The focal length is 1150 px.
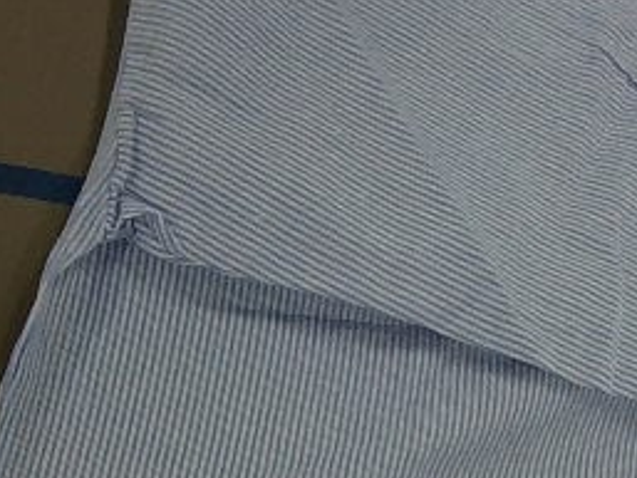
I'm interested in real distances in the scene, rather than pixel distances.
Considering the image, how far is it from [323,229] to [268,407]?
0.203 ft

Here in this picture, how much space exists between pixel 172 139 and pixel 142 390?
8.3cm

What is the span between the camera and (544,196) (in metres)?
0.404

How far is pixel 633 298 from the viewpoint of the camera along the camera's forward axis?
395mm

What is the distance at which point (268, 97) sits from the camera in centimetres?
39.2

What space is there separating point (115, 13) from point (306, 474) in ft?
0.544

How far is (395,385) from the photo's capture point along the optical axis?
367 mm

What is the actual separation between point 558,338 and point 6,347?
0.578 ft

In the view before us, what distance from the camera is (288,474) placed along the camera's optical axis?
0.349 metres

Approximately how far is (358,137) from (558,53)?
0.291 ft

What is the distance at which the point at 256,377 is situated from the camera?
360 mm

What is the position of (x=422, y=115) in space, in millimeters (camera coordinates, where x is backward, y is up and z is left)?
(-405, 43, -36)

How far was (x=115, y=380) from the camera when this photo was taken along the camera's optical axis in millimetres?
351

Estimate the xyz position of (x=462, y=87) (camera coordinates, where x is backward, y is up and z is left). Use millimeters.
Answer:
(-414, 54, -51)

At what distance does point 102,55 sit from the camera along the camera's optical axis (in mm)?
389

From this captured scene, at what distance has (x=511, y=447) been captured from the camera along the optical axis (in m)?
0.367

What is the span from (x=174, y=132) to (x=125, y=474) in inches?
4.40

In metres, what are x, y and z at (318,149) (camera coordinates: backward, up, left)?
(-0.389, 0.030, 0.000)
